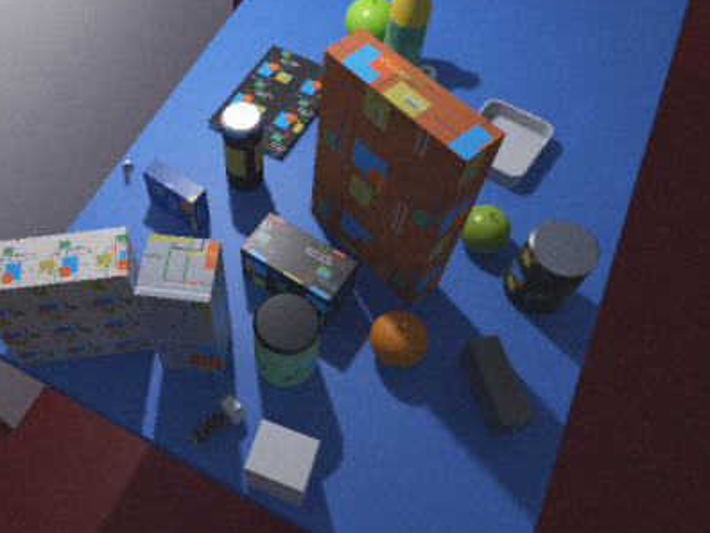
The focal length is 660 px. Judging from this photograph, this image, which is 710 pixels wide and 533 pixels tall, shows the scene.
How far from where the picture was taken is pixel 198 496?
1577 millimetres

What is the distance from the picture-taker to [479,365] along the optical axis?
78.7 centimetres

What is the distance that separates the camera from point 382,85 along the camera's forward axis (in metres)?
0.65

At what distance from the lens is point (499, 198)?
0.96 metres

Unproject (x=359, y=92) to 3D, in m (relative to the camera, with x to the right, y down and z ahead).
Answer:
(0.003, -0.172, 0.668)

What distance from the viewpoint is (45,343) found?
2.403 feet

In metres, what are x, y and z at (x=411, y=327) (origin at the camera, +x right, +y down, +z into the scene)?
(0.060, 0.069, 0.790)

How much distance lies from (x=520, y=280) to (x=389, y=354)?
0.598 feet

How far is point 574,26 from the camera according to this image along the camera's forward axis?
1147mm

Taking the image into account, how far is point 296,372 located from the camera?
75.8 centimetres

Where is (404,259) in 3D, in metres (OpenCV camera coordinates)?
(0.054, -0.009, 0.804)

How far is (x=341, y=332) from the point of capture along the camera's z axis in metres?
0.84

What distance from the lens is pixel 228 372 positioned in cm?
79.9
